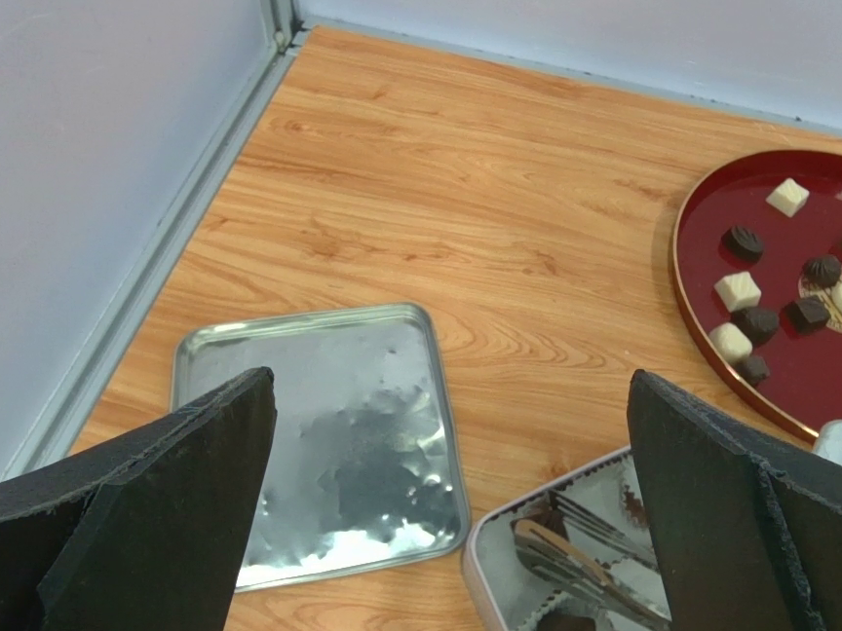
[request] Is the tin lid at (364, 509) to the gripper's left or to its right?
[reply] Left, I think.
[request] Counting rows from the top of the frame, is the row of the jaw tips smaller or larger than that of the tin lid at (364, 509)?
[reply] The row number is smaller for the jaw tips.
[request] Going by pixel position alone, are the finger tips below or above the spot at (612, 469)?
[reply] In the photo, the finger tips are above the spot at (612, 469).
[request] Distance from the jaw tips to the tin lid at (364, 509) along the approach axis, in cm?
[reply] 8.2 centimeters in the pointing direction.
